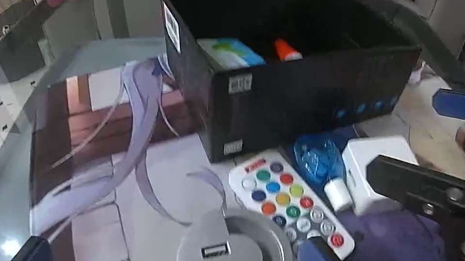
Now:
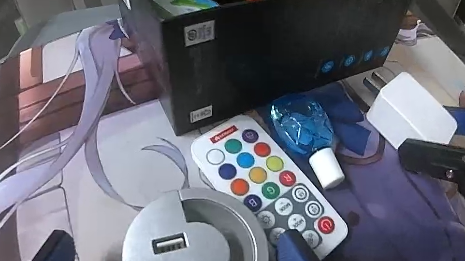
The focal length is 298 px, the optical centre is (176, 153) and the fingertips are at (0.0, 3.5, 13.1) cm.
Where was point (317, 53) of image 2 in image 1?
[335, 102]
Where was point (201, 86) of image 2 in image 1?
[237, 125]
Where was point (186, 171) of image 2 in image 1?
[224, 194]
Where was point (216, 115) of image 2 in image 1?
[247, 148]
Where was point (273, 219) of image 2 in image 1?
[295, 234]
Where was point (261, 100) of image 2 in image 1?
[286, 138]
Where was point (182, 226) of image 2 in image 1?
[225, 237]
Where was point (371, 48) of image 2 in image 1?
[381, 98]
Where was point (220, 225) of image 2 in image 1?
[255, 237]
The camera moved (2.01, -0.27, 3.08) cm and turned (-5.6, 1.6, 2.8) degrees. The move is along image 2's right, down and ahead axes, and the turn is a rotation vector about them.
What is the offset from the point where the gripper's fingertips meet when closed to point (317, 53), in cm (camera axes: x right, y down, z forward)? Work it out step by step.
In image 1: (335, 102)
Lens distortion: too large to triangulate
Estimated depth ≈ 14.4 cm
Right of the camera ≈ 7.8 cm
Down from the camera ≈ -5.5 cm
Offset = (right, down, depth) - fingertips = (7.8, -5.5, 14.4) - (0.0, 3.5, 13.1) = (7.8, -9.0, 1.3) cm
Between the fingers? no
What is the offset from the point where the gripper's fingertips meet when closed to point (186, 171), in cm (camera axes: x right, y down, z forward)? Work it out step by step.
In image 1: (224, 194)
Lens distortion: small
With the camera's turn undone = (224, 194) rotated by (5.6, -1.6, -2.8) degrees = (216, 162)
Parallax in x = 216 - 186 = 30 px
Pixels from centre = 216 - 176 = 40 px
Depth = (focal length × move right - pixels from centre × move ahead) / parallax = (298 × 2.01 - 40 × 3.08) / 30 = (598.98 - 123.2) / 30 = 475.78 / 30 = 15.9 cm
Right of the camera = (x - centre x) × depth / focal length = (186 - 176) × 15.9 / 298 = 0.5 cm
Down from the camera = (y - centre y) × depth / focal length = (171 - 153) × 15.9 / 298 = 1.0 cm
Offset = (right, down, depth) - fingertips = (0.5, 1.0, 15.9) - (0.0, 3.5, 13.1) = (0.5, -2.5, 2.8) cm
Between the fingers? no
